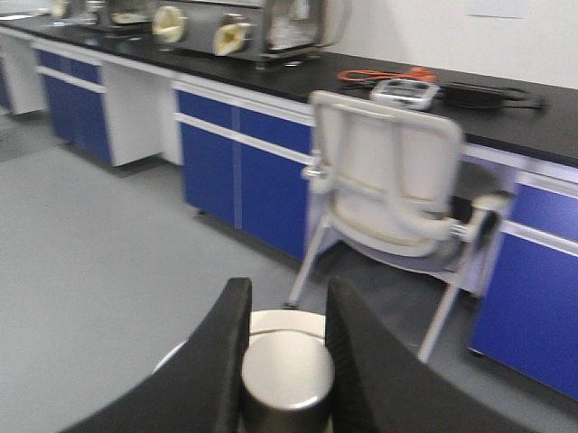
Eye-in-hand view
the spot at (229, 98) vs the spot at (503, 336) closest - the spot at (503, 336)
the spot at (173, 20) vs the spot at (573, 394) closest - the spot at (573, 394)
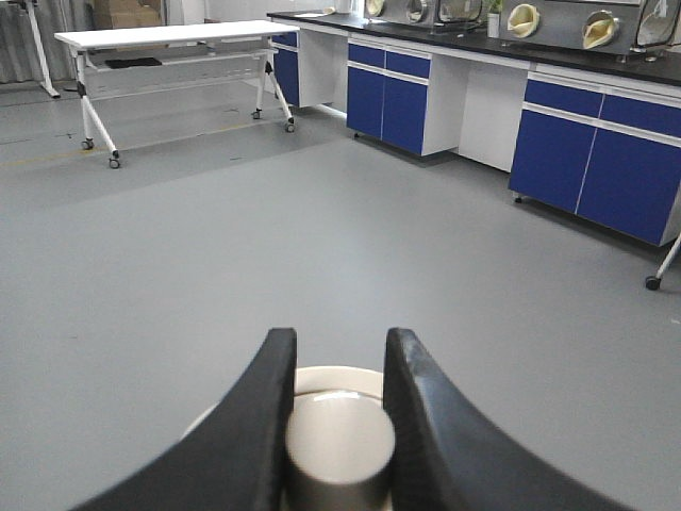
the spot at (298, 28) vs the spot at (420, 282) closest - the spot at (420, 282)
the spot at (261, 157) vs the spot at (156, 223) closest - the spot at (156, 223)
